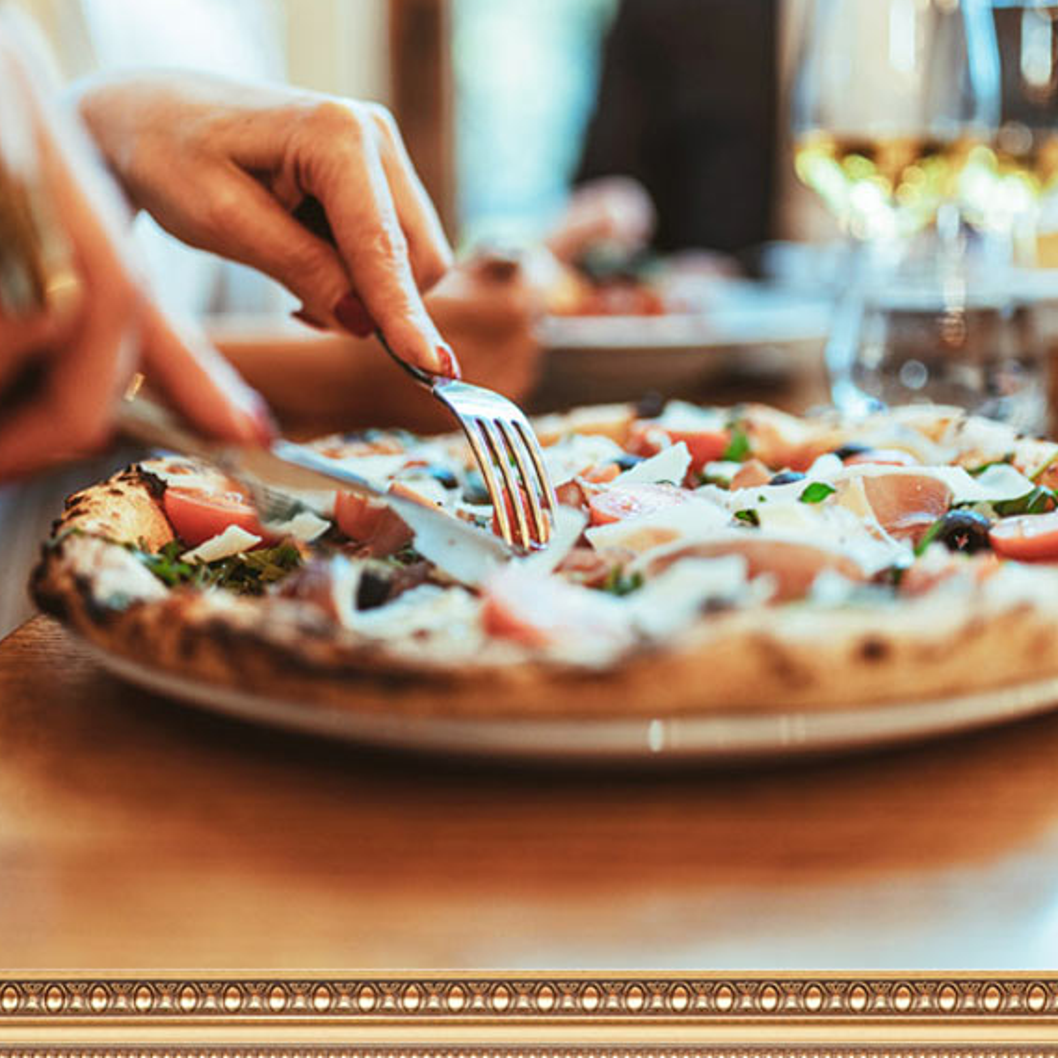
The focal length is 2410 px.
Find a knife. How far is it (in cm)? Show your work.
Location: (324, 475)
Endpoints: (116, 408), (510, 560)
Span in pixels = √((510 - 116)² + (560 - 408)²) = 422 px
True span ≈ 10.9 cm
Distance = focal length · true span / span in pixels = 2410 · 10.9 / 422 = 62.2 cm
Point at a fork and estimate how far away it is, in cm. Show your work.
Location: (482, 434)
Endpoints: (307, 196), (549, 538)
Span in pixels = √((549 - 307)² + (538 - 196)²) = 419 px
True span ≈ 12.1 cm
Distance = focal length · true span / span in pixels = 2410 · 12.1 / 419 = 69.6 cm
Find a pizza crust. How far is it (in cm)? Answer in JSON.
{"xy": [636, 672], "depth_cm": 52.6}
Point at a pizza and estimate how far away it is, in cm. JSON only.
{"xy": [646, 569], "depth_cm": 60.7}
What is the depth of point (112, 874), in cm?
54.5
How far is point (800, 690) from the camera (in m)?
0.533
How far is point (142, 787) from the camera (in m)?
0.569
